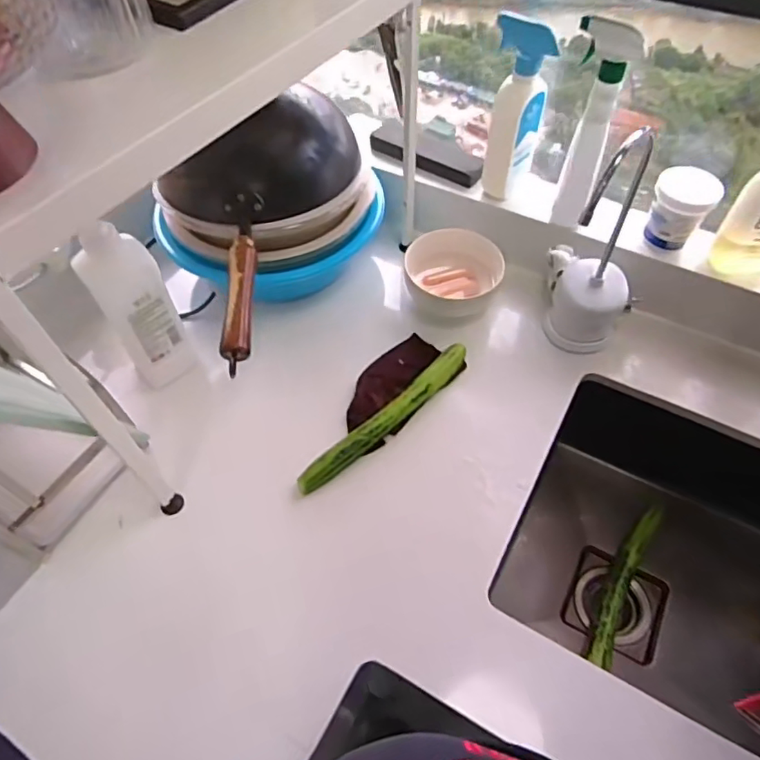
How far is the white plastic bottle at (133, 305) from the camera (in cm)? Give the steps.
Edge pixels: (88, 226), (181, 375)
True span ~ 22.5 cm
Apparent span = sqrt((181 - 88)**2 + (375 - 226)**2) = 176 px
Focal length ~ 550 px
Depth = focal length * true span / apparent span = 550 * 22.5 / 176 = 70.3 cm
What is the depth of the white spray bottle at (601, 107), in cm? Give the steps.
Edge pixels: (605, 17), (573, 227)
True span ~ 28.2 cm
Apparent span = sqrt((605 - 573)**2 + (227 - 17)**2) = 212 px
Depth = focal length * true span / apparent span = 550 * 28.2 / 212 = 73.2 cm
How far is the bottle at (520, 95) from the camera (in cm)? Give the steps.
Edge pixels: (520, 14), (502, 201)
True span ~ 26.2 cm
Apparent span = sqrt((520 - 502)**2 + (201 - 14)**2) = 188 px
Depth = focal length * true span / apparent span = 550 * 26.2 / 188 = 76.6 cm
